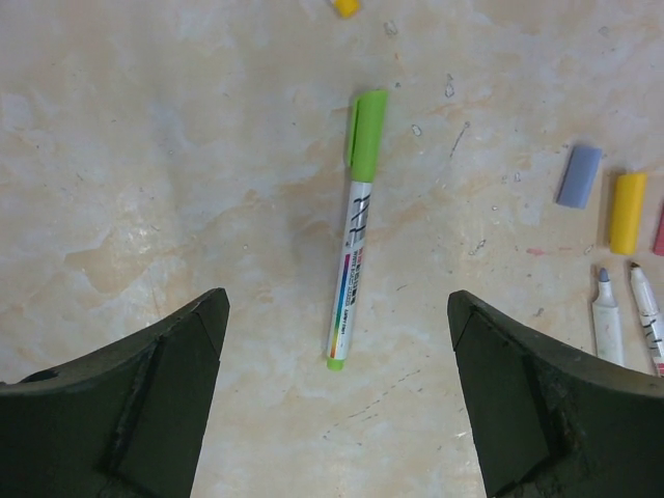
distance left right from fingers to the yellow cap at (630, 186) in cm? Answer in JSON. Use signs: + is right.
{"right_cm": 14.4}
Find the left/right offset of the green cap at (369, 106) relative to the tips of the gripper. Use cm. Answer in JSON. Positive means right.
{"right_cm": 1.3}
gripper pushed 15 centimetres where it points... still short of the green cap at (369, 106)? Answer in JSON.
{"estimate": false}
